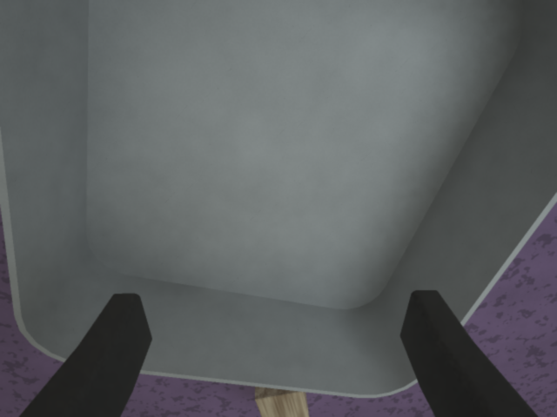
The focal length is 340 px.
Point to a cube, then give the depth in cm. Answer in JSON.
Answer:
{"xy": [281, 402], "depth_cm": 26.3}

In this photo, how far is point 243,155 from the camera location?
0.651ft

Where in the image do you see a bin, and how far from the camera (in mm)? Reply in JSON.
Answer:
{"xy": [271, 174], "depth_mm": 205}

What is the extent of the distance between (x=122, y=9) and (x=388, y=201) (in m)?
0.180

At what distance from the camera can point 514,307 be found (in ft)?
0.920

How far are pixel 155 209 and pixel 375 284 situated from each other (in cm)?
16.6

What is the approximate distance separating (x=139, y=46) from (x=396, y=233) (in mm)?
190

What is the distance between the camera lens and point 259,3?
0.162 meters

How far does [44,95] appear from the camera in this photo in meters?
0.138

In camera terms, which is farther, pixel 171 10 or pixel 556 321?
pixel 556 321

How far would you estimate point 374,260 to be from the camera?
0.243 meters

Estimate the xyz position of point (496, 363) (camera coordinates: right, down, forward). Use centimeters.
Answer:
(20.4, 14.5, 31.6)

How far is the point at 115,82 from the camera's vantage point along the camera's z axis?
0.175m

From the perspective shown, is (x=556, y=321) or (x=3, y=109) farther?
(x=556, y=321)

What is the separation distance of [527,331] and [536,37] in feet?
0.817

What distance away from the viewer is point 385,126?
195 millimetres

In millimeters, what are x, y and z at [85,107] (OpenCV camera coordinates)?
(-101, -53, 178)

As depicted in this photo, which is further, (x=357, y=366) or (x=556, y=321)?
(x=556, y=321)

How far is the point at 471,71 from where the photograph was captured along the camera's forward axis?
18.3 centimetres
